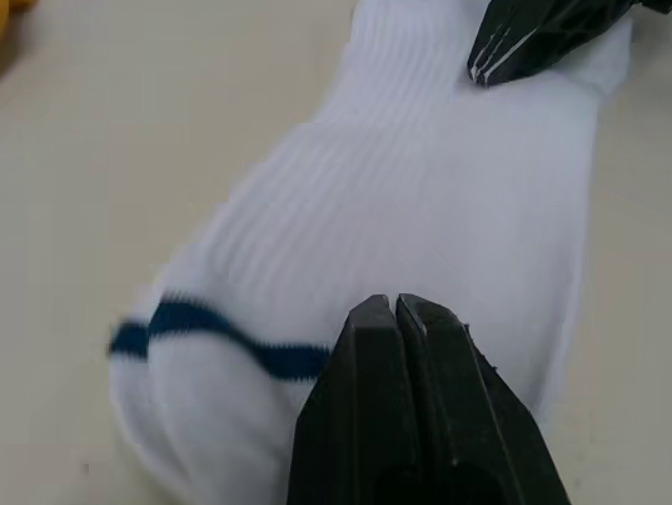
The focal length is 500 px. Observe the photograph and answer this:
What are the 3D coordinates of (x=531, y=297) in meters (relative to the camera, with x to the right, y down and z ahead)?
(0.042, 0.010, 0.105)

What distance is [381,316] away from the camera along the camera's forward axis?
8.1 centimetres

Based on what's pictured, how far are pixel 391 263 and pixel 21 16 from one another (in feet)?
0.67

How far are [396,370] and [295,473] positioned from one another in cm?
1.9

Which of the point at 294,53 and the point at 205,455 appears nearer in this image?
the point at 205,455

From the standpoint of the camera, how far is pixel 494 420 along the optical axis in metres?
0.06

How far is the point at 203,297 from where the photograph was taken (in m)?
0.10

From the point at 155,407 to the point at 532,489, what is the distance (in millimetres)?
59

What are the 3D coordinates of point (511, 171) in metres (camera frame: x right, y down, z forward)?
(0.045, -0.021, 0.127)

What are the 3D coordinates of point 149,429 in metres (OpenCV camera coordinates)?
(-0.031, 0.029, 0.081)

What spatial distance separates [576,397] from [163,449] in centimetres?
7.7

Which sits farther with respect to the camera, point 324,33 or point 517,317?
point 324,33

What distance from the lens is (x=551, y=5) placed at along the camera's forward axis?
13.6cm

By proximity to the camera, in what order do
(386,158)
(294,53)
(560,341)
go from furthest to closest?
(294,53)
(386,158)
(560,341)

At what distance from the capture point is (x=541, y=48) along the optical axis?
0.15 metres

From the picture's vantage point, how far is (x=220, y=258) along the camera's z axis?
104 mm

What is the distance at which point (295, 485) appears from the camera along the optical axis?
6.2 cm

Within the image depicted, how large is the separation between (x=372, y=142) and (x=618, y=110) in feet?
0.27

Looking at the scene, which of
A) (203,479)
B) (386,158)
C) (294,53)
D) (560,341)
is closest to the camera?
(203,479)

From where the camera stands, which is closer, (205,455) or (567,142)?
(205,455)

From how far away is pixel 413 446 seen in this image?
0.06m

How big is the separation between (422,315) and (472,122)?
0.259 feet

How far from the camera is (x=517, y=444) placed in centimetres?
6.0
